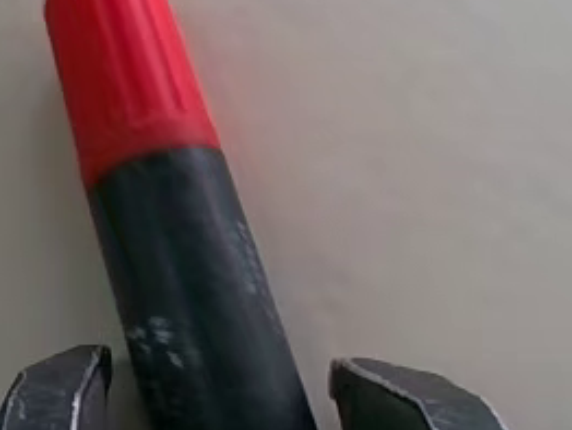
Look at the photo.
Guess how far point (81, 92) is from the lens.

Its depth is about 10.9 centimeters.

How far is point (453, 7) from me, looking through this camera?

13.0 centimeters, roughly.

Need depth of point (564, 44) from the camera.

13.0 centimeters.

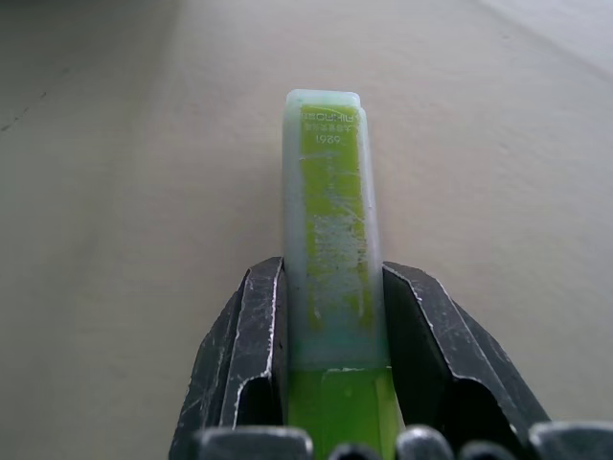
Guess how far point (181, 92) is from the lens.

Its depth is about 14.0 centimeters.

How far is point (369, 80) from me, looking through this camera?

14.9 centimeters, roughly.

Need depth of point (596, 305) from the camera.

11.1 centimeters.

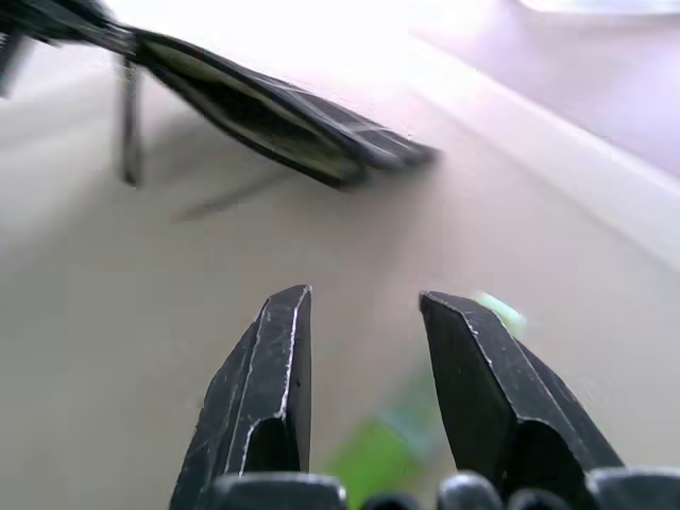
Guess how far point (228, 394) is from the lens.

Its depth is about 6.2 centimeters.

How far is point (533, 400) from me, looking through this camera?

6.1 centimeters, roughly.

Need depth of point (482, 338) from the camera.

7.1 centimeters.

